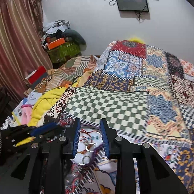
the surface at (99,150) / the red box @ (36,77) distance: 1102 mm
the surface at (158,140) distance to camera: 163 mm
real distance the surface at (105,54) to the surface at (156,58): 347 mm
the surface at (104,156) distance from lens: 185 mm
point-to-point distance the surface at (104,156)–the surface at (23,106): 639 mm
front-most of the red box @ (36,77), the surface at (147,146): The surface at (147,146)
camera range to the surface at (99,150): 195 mm
depth to the surface at (156,58): 469 mm
